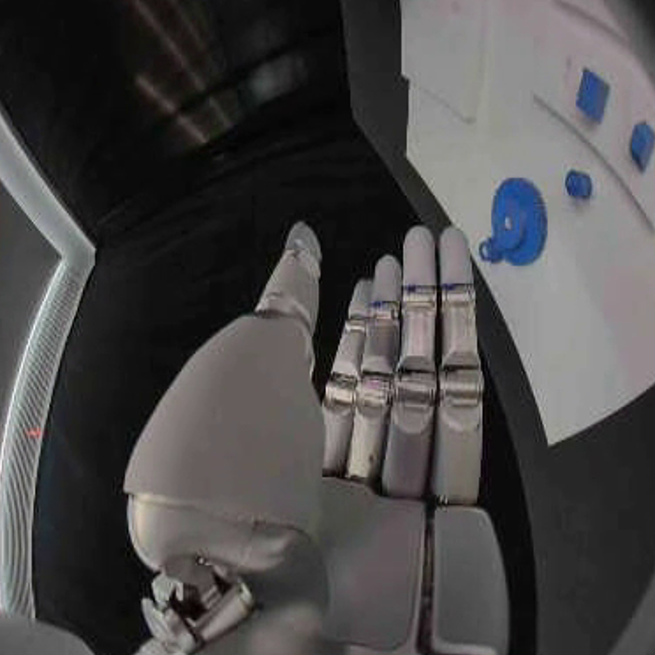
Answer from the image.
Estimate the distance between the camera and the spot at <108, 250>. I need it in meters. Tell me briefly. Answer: Around 1.115 meters.
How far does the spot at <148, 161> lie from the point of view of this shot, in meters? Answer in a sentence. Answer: I'd estimate 0.929 meters.
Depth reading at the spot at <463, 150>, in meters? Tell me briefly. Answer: Somewhere near 0.187 meters.
